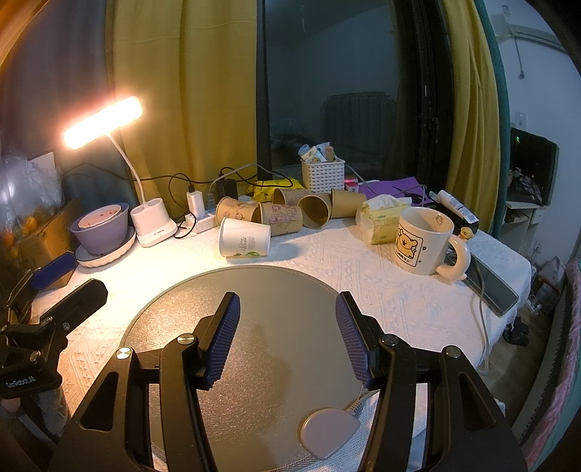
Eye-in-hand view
Let me know the depth of point 251,126. Round it. 50 cm
I'd like to know which is nearer the camera: the tissue pack near 381,218 or point 205,199. the tissue pack near 381,218
How far away from the viewer does point 330,226 sit? Round it. 48 cm
Which one is more distant from the lens: point 308,293 or the mat near 254,327? point 308,293
How much more distant from the viewpoint is point 190,263 than the bear mug near 425,240? Round it. 10 cm
From the camera, how far is point 349,335? Round it. 9 cm
40 cm: is point 263,396 farther than that from the camera? Yes or no? no
